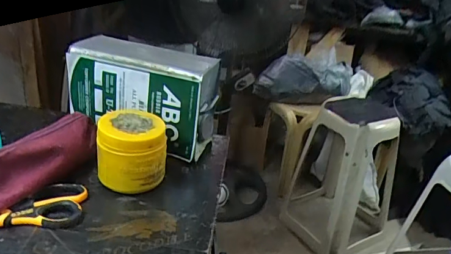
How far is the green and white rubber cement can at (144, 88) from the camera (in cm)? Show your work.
Endpoints: (66, 66), (217, 97)
Actual size ≈ 26.4 cm
Size in pixels = √((217 - 66)² + (97 - 66)²) = 154 px
Focal length ≈ 380 px
Depth = focal length × actual size / size in pixels = 380 × 26.4 / 154 = 65.1 cm
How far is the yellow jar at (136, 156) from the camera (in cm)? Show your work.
Endpoints: (131, 109), (131, 194)
Actual size ≈ 12.2 cm
Size in pixels = 194 - 109 = 85 px
Depth = focal length × actual size / size in pixels = 380 × 12.2 / 85 = 54.5 cm
